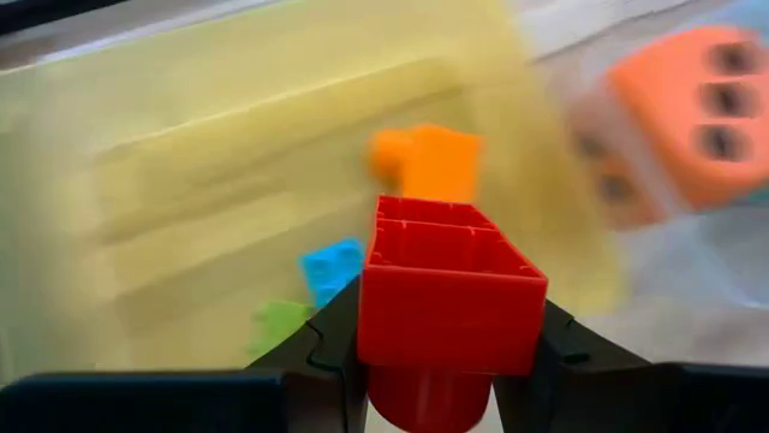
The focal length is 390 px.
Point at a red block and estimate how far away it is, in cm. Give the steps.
Position in the image: (452, 288)
Edges: (361, 278), (544, 297)
Size in pixels = sqrt((544 - 361)^2 + (297 - 278)^2) = 184 px
Real size: about 3.2 cm
Depth = focal length * real size / size in pixels = 390 * 3.2 / 184 = 6.8 cm
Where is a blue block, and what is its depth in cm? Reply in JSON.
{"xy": [332, 265], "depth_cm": 20.8}
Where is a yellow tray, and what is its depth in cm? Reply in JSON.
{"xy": [185, 136], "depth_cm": 23.9}
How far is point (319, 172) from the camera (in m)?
0.24
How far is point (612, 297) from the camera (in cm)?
23.6
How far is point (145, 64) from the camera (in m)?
0.25
